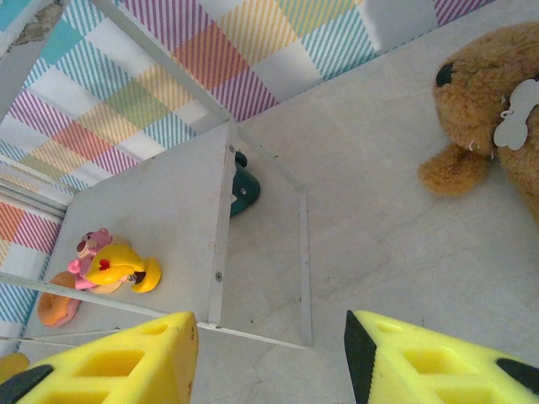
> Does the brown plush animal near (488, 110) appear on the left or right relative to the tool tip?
right
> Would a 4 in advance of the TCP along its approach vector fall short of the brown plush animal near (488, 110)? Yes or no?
yes
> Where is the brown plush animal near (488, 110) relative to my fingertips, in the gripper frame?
right 7.2 in, up 0.8 in, forward 8.4 in
